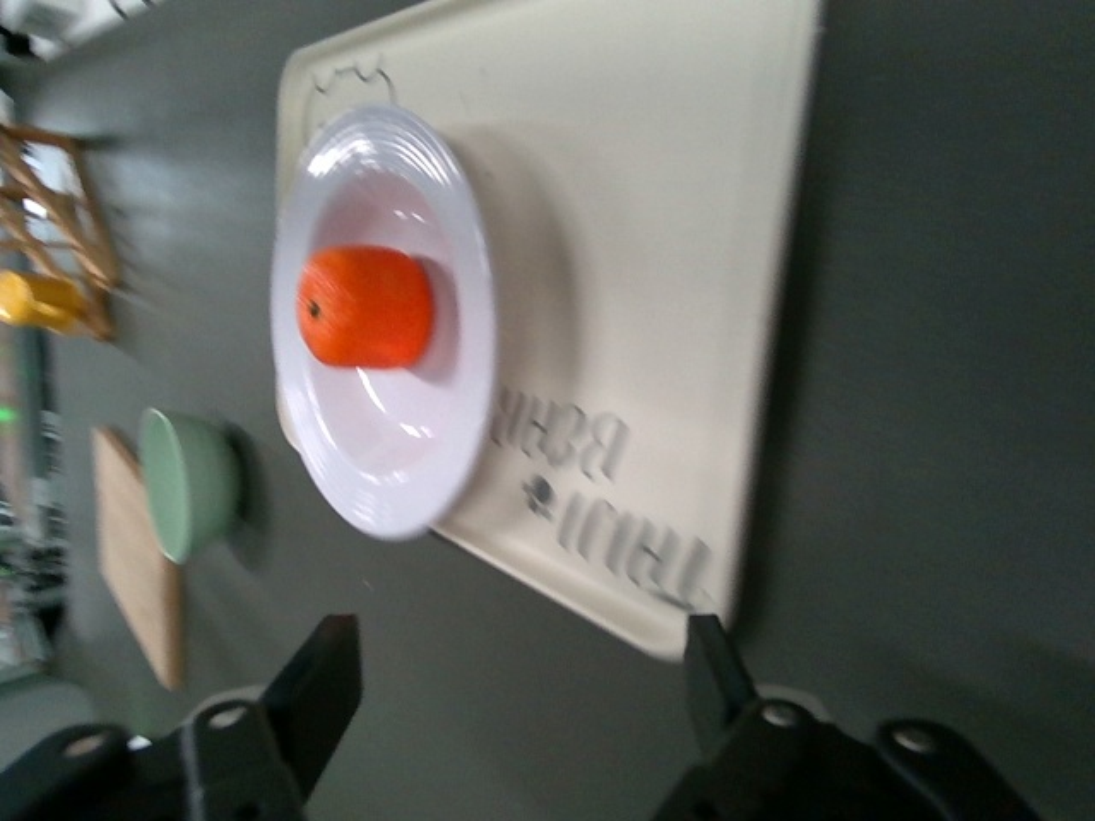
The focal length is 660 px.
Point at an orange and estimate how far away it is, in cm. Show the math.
Pixel: (363, 295)
Opposite edges: (296, 306), (433, 306)
Apparent size = 433 − 296 = 137 px
Physical size ≈ 6.8 cm
Depth = focal length × physical size ÷ apparent size = 660 × 6.8 ÷ 137 = 32.8 cm
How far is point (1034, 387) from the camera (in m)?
0.174
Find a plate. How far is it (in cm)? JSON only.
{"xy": [389, 440], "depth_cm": 37.3}
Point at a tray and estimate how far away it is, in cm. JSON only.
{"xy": [621, 135], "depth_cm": 26.1}
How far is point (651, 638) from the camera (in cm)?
26.5
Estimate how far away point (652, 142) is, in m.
0.251
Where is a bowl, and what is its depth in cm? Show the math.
Pixel: (189, 457)
Opposite edges: (180, 412), (204, 545)
Apparent size = √((204 − 180)² + (545 − 412)²) = 135 px
Physical size ≈ 12.0 cm
Depth = focal length × physical size ÷ apparent size = 660 × 12.0 ÷ 135 = 58.7 cm
